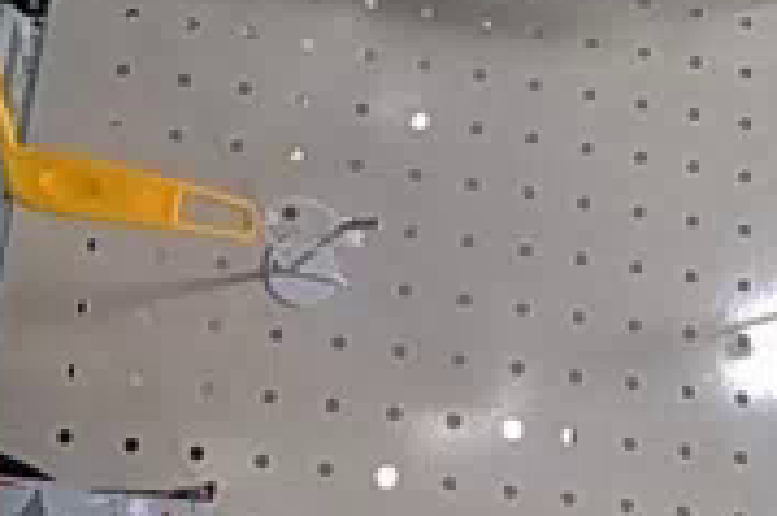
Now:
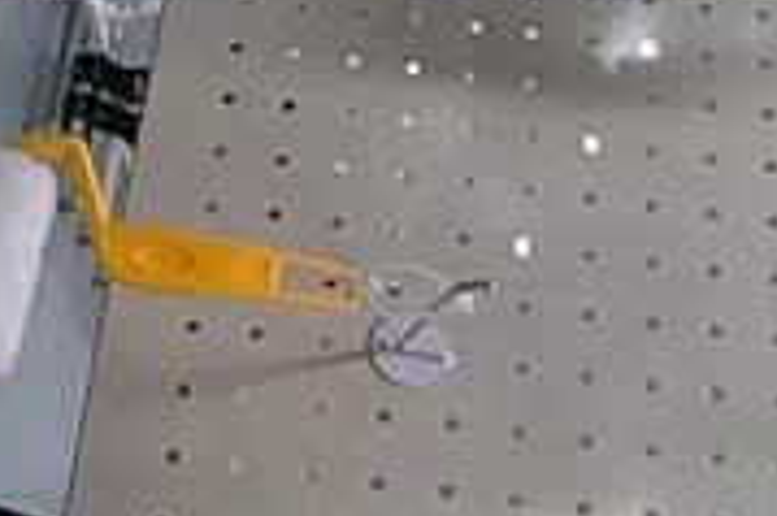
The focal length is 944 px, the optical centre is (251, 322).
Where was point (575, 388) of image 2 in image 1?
[452, 310]
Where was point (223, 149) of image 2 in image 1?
[127, 67]
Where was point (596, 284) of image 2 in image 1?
[477, 212]
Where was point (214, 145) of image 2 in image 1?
[118, 62]
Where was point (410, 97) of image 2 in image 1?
[310, 21]
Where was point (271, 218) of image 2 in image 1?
[172, 139]
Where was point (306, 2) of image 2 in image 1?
out of view
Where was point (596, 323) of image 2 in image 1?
[475, 249]
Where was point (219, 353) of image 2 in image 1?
[120, 271]
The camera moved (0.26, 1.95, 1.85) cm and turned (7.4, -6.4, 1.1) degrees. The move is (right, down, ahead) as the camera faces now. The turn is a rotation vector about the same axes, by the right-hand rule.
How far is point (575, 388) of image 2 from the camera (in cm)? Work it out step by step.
In image 1: (452, 310)
Lens distortion: small
Corrected for the turn = (452, 310) rotated by (-7.4, 6.4, -1.1) degrees = (568, 429)
Parallax in y = 429 - 388 = 41 px
Pixels from centre = 429 - 322 = 107 px
Depth = (focal length * move down - pixels from centre * move ahead) / parallax = (944 * 1.95 - 107 * 1.85) / 41 = (1840.8 - 197.95) / 41 = 1642.85 / 41 = 40.1 cm
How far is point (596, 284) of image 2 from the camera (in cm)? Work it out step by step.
In image 1: (477, 212)
Lens distortion: small
Corrected for the turn = (477, 212) rotated by (-7.4, 6.4, -1.1) degrees = (589, 327)
Parallax in y = 327 - 284 = 43 px
Pixels from centre = 327 - 322 = 5 px
Depth = (focal length * move down - pixels from centre * move ahead) / parallax = (944 * 1.95 - 5 * 1.85) / 43 = (1840.8 - 9.25) / 43 = 1831.55 / 43 = 42.6 cm
